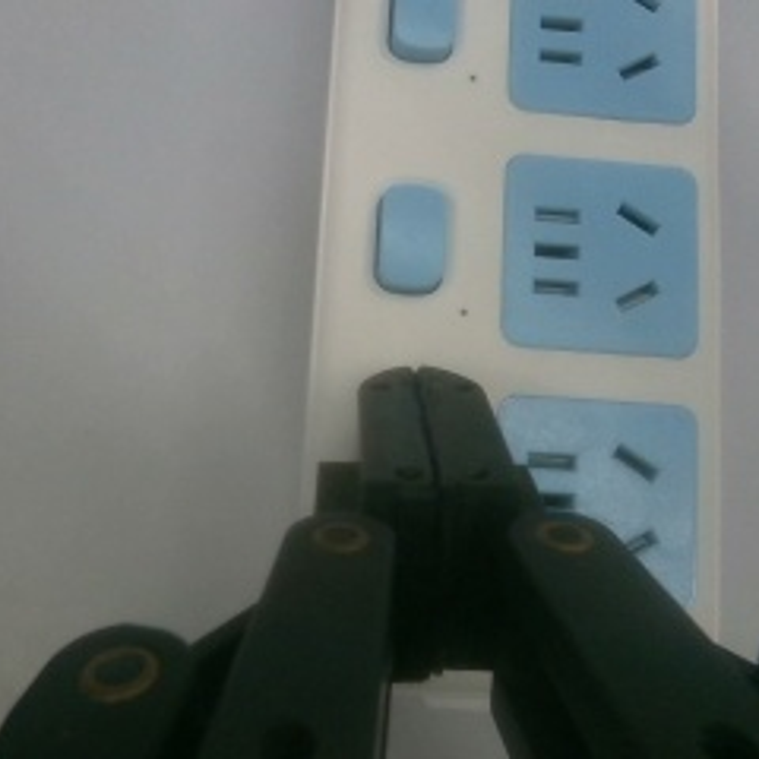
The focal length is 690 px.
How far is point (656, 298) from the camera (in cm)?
11.8
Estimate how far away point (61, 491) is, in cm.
13.6
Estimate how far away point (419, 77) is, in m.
0.121
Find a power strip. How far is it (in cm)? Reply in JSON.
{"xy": [520, 264], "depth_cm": 11.7}
